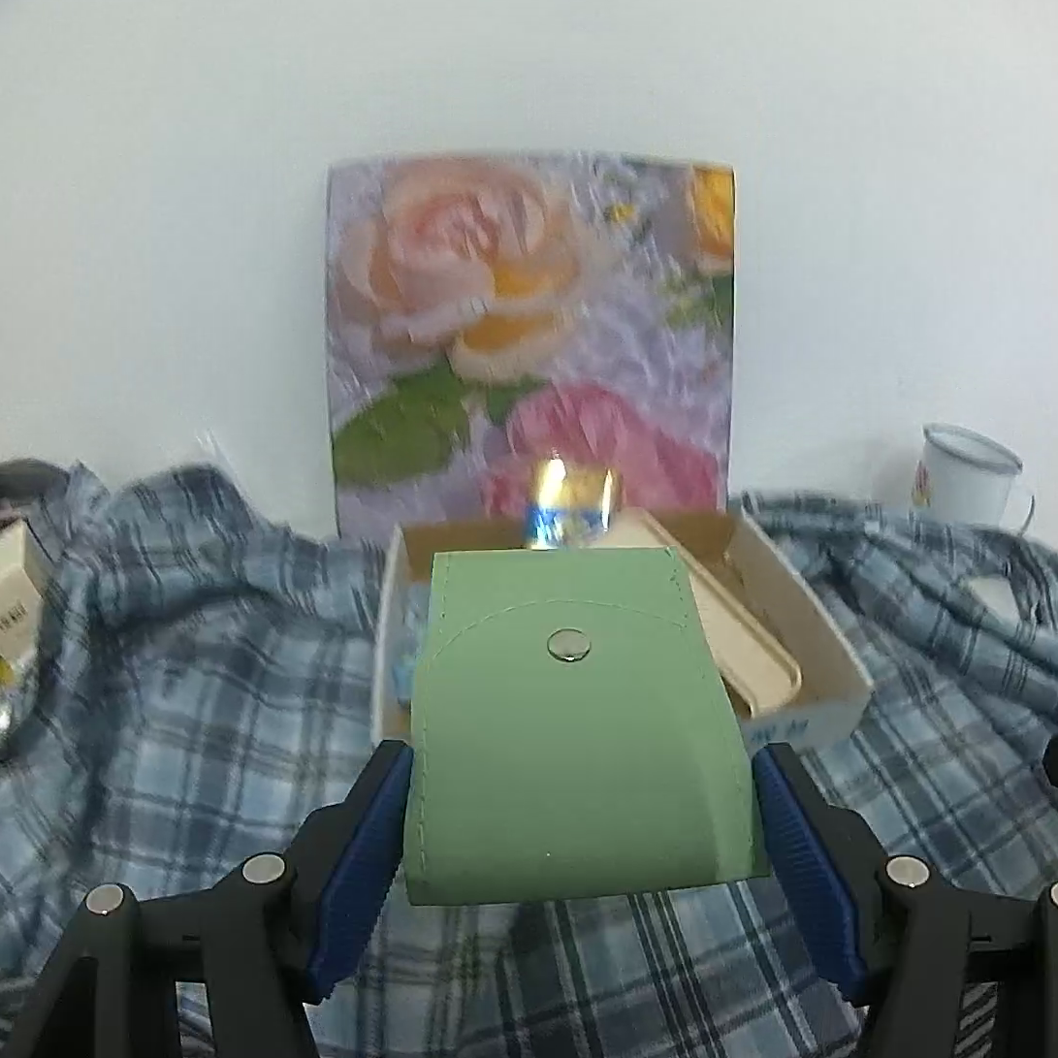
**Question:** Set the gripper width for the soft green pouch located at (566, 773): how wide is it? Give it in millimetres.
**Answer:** 67 mm

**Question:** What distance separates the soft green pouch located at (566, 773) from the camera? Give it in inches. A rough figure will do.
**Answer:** 4 in

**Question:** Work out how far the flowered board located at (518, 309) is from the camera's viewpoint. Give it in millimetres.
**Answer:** 377 mm

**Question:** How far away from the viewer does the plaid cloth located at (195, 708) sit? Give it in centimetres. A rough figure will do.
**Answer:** 25 cm

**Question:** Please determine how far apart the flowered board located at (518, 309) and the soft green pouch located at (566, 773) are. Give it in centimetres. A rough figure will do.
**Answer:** 35 cm

